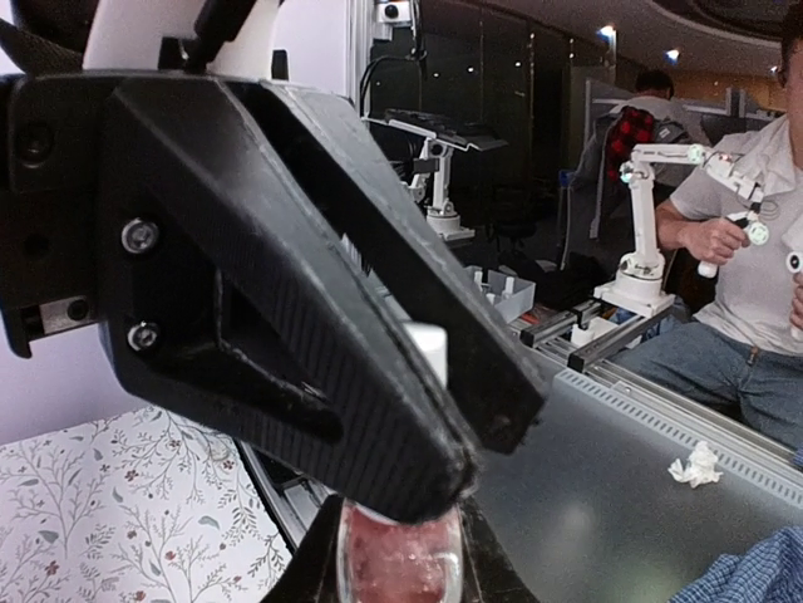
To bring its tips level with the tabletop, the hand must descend 0.27m.
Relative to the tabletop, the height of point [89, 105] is 0.37m.
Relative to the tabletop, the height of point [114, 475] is 0.00m.
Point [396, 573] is 0.29m above the tabletop.
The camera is 0.36m above the tabletop.
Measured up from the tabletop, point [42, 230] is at 0.35m.
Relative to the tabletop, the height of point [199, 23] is 0.39m.
